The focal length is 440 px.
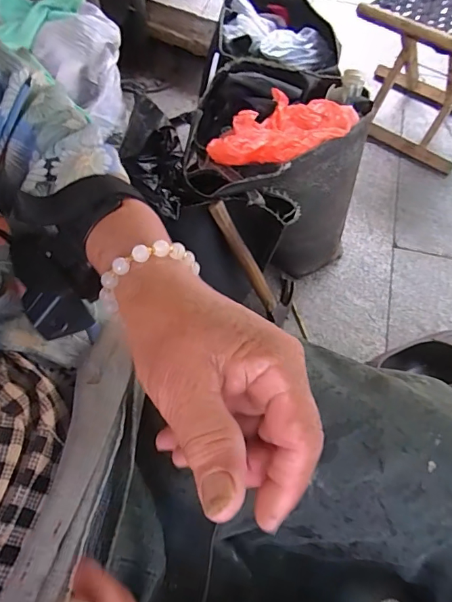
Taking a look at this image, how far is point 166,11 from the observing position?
1.153m

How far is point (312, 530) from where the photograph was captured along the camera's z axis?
30.2 cm

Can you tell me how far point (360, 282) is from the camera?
0.849m

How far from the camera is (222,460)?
0.547 feet

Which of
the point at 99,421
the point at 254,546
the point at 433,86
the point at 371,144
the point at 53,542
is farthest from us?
the point at 433,86

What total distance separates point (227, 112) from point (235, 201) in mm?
224

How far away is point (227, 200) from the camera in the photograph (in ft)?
2.073

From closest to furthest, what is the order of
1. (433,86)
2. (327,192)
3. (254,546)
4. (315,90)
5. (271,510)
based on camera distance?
(271,510), (254,546), (327,192), (315,90), (433,86)

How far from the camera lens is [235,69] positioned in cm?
78.2

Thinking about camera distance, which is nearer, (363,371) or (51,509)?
(51,509)

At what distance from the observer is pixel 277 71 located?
0.800m

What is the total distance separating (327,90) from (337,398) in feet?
2.350

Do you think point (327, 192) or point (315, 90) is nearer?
point (327, 192)

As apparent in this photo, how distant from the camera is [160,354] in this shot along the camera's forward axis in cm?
18.1

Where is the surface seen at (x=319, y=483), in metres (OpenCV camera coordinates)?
(0.057, 0.111, 0.265)

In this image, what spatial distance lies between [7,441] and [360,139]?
722mm

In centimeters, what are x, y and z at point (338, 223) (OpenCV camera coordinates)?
(20.9, -14.3, 80.4)

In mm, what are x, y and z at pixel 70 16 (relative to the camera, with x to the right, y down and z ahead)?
(-242, -444, 689)

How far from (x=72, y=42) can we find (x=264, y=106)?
31.1 centimetres

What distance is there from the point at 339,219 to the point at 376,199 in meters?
0.211

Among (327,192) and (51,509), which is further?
(327,192)

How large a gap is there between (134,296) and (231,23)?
97.6 centimetres

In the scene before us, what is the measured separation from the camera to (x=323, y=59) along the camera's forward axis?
927 millimetres
